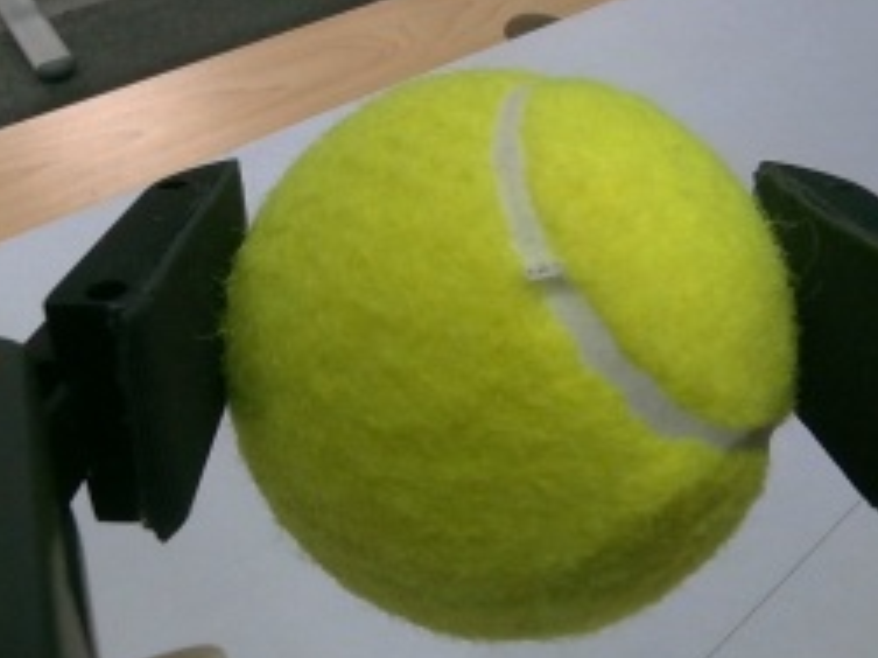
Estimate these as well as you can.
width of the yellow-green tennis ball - 0.065m
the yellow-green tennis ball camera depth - 0.072m
